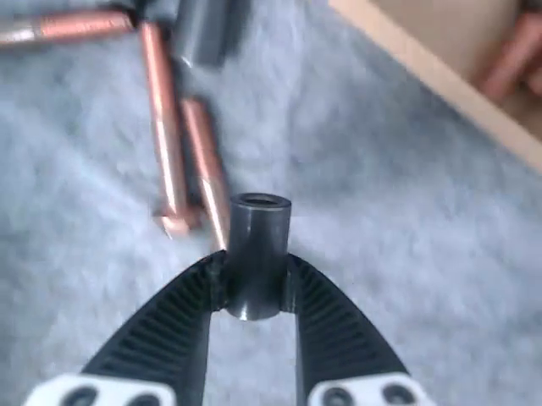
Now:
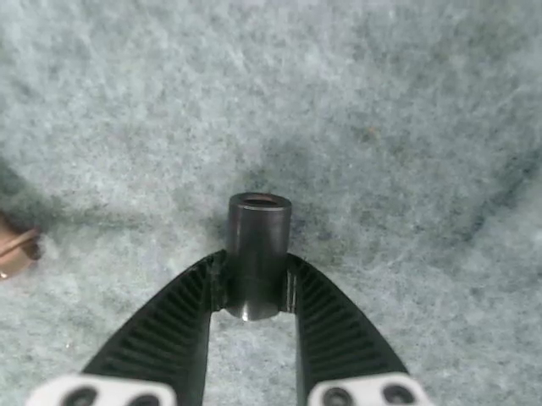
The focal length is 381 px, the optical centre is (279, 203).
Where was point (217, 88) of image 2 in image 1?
[422, 201]
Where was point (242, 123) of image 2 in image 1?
[427, 227]
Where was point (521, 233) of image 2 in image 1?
out of view
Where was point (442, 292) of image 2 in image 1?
[498, 364]
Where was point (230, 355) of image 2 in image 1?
hidden
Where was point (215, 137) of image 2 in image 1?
[404, 230]
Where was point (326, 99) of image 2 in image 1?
[490, 230]
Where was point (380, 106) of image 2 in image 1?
[521, 245]
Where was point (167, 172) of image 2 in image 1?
[358, 241]
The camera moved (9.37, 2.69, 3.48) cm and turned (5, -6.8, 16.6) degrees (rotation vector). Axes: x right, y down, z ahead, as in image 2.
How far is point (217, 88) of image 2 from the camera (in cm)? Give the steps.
Match in image 1: (422, 201)
Lens distortion: small
Without the rotation = (422, 201) rotated by (-5, 6.8, -16.6) degrees = (473, 185)
Shift in x = 473 - 217 = 256 px
Pixels from centre = 473 - 279 = 194 px
Depth = (focal length × move right - pixels from centre × move ahead) / shift = (381 × 9.37 - 194 × 3.48) / 256 = (3569.97 - 675.12) / 256 = 2894.85 / 256 = 11.3 cm
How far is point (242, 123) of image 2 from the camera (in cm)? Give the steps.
Match in image 1: (427, 227)
Lens distortion: small
Without the rotation = (427, 227) rotated by (-5, 6.8, -16.6) degrees = (488, 210)
Shift in x = 488 - 242 = 246 px
Pixels from centre = 488 - 279 = 209 px
Depth = (focal length × move right - pixels from centre × move ahead) / shift = (381 × 9.37 - 209 × 3.48) / 246 = (3569.97 - 727.32) / 246 = 2842.65 / 246 = 11.6 cm
